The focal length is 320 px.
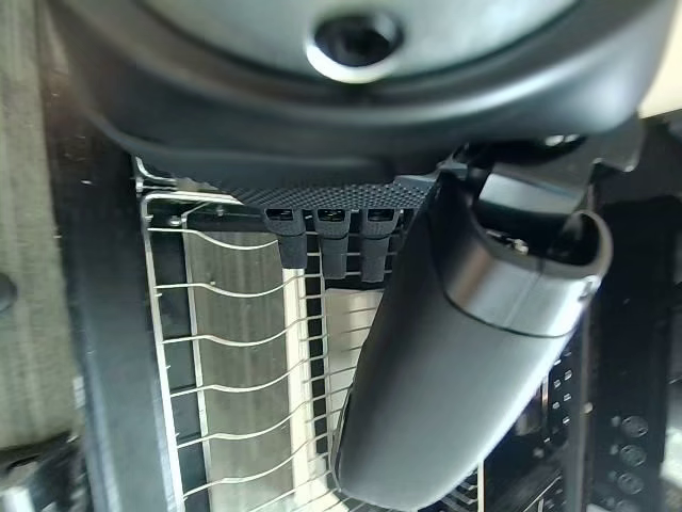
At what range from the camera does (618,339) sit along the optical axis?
0.259m

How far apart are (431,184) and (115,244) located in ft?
0.534

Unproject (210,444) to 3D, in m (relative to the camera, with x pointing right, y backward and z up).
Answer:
(-0.111, -0.245, -0.131)

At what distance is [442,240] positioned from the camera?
5.8 centimetres

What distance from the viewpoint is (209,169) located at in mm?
61

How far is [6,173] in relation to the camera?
500mm

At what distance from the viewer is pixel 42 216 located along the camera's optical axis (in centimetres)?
53.1

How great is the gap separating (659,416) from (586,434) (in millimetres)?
62

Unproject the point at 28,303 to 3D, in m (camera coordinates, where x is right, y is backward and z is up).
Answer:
(-0.549, -0.530, -0.053)

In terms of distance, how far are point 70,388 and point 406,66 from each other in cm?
77.8

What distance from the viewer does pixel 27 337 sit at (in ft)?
1.748

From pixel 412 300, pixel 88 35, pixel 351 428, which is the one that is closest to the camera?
pixel 88 35

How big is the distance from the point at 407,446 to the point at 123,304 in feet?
0.528

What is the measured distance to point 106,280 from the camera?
0.522 ft

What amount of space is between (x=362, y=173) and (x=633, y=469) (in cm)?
34.7

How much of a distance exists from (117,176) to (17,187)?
56.0 cm

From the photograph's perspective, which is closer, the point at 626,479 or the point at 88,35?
the point at 88,35

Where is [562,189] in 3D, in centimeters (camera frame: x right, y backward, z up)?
(3.3, -5.3, 1.3)

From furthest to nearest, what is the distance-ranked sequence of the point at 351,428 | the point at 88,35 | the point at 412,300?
the point at 351,428, the point at 412,300, the point at 88,35

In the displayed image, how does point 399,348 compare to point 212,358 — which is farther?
point 212,358

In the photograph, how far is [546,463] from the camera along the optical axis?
331 millimetres

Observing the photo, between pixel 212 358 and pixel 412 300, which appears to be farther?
pixel 212 358

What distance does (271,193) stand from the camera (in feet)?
0.294
